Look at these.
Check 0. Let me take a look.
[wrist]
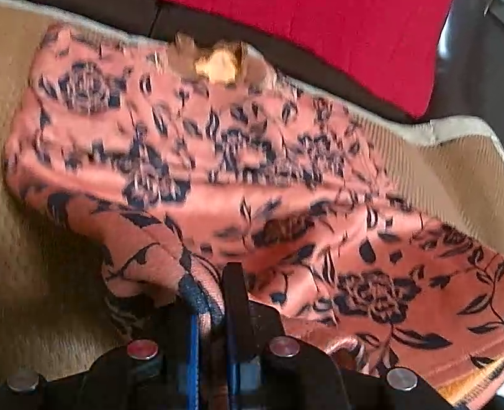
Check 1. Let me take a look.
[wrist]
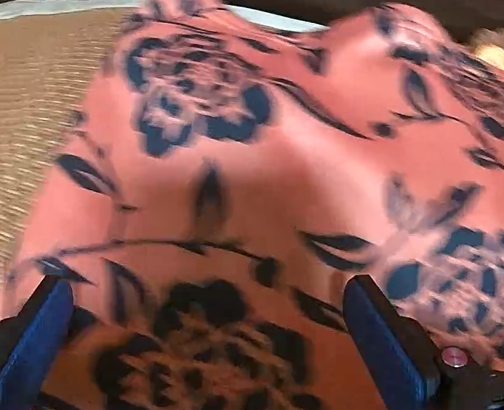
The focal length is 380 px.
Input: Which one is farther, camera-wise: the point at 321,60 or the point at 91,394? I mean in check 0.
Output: the point at 321,60
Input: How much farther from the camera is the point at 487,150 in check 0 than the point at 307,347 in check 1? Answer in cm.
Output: 65.6 cm
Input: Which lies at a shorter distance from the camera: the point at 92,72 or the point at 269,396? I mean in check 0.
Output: the point at 269,396
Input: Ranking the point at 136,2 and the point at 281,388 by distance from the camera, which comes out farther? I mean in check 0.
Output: the point at 136,2
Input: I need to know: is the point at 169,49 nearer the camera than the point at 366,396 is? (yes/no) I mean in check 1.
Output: no
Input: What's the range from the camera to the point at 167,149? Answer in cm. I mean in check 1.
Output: 15.8 cm
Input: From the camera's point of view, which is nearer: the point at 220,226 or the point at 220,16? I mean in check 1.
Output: the point at 220,226
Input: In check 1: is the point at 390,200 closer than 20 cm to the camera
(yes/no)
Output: yes
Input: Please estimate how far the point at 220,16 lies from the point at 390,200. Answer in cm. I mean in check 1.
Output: 14.7 cm
